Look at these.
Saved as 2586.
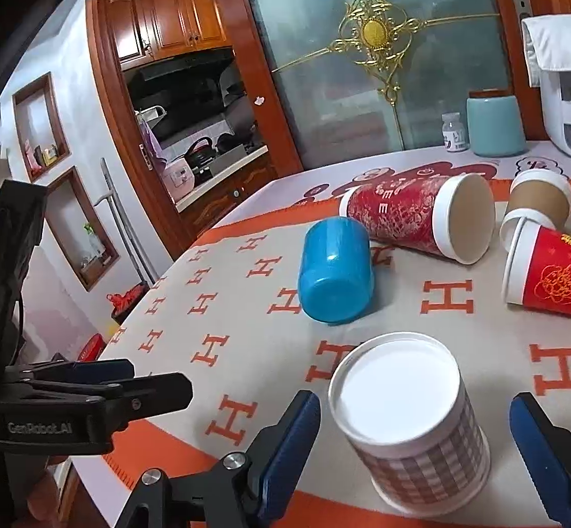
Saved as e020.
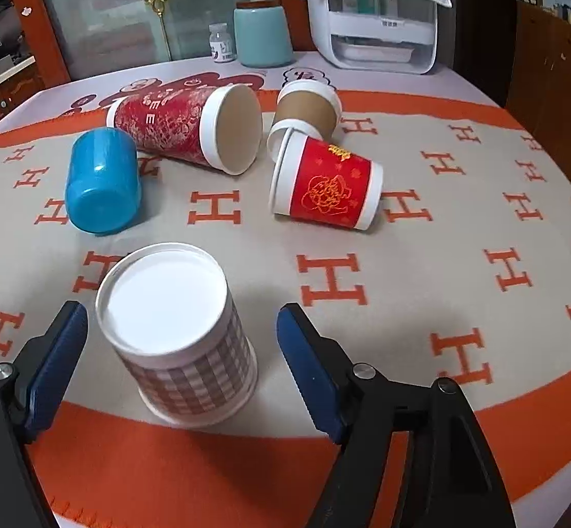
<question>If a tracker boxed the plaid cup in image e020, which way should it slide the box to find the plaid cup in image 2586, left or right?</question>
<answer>Right</answer>
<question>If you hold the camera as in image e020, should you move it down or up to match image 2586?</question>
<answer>Up</answer>
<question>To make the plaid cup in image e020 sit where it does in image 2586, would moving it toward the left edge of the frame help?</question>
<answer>No</answer>
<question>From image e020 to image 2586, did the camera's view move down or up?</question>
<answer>Up</answer>
